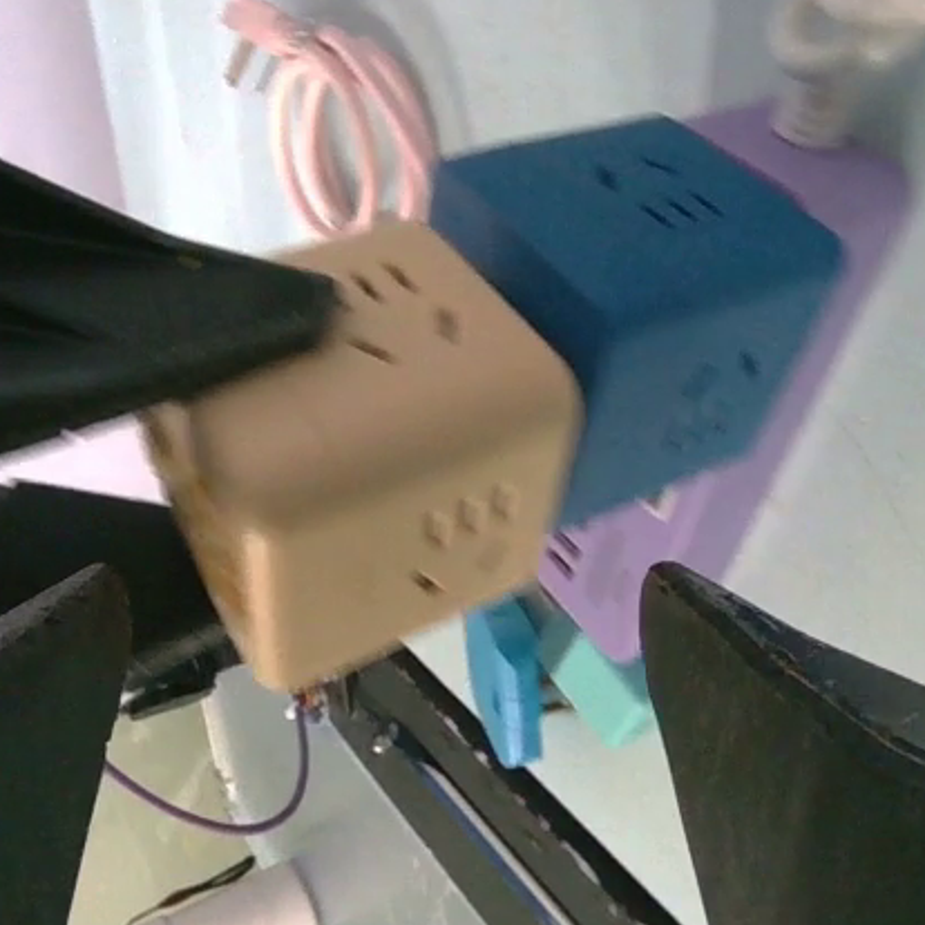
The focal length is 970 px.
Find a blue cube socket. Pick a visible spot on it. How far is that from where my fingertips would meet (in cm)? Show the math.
Where the fingertips would meet: pixel (380, 579), depth ~ 14.9 cm
Blue cube socket: pixel (658, 260), depth ~ 16.9 cm
Forward = object depth - fingertip depth = 16.9 - 14.9 = 2.0 cm
Right of the fingertips ~ 4.9 cm
Down from the fingertips ~ -5.4 cm
Straight-line distance = sqrt(forward**2 + right**2 + down**2) = sqrt(2.0**2 + 4.9**2 + (-5.4)**2) = 7.6 cm
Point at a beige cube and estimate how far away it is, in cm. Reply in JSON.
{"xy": [360, 468], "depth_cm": 13.5}
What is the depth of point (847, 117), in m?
0.207
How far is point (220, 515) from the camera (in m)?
0.135
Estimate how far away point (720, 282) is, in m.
0.166
